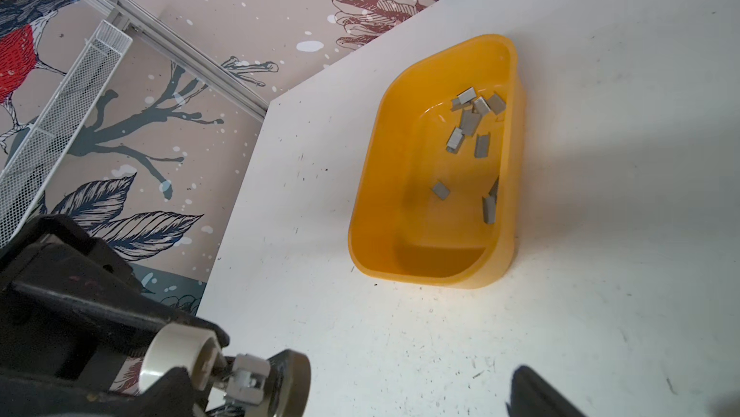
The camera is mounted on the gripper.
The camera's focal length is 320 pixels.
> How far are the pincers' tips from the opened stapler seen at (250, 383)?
approx. 3.8 cm
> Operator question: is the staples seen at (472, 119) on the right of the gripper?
yes
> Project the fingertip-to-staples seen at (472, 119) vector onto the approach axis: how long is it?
approx. 30.7 cm
